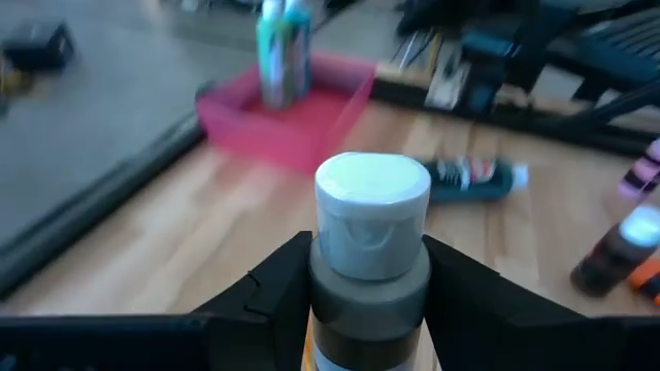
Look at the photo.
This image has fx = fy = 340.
In Hebrew reading order, which of the paint bottle at (369, 263) or the cap at (640, 225) would be read first? the cap
If this image were shown on a transparent display and viewed from its front, is the brown bottle at (626, 245) to the left or right of the paint bottle at (369, 263)? right
Adding atmospheric haze in post, where far objects fade toward gray, which of the paint bottle at (369, 263) or the cap at (640, 225) would fade more toward gray? the cap
If the true camera distance of the paint bottle at (369, 263) were mistakenly recorded as the distance of the brown bottle at (626, 245), would the recorded value for the brown bottle at (626, 245) be too high or too low? too low
Measuring sideways from the brown bottle at (626, 245), which edge of the frame, right or left, could a ruler reach only in the longest distance? left
